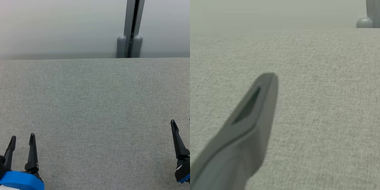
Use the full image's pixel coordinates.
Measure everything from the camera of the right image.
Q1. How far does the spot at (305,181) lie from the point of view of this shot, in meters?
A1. 0.206 m from the camera.

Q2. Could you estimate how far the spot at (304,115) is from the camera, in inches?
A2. Looks like 10.1 in.

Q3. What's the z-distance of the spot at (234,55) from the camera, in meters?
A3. 0.373 m, roughly.

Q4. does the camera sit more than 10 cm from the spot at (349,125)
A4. yes

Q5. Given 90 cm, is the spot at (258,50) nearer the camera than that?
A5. yes

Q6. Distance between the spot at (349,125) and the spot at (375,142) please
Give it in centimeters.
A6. Around 2.6 cm.

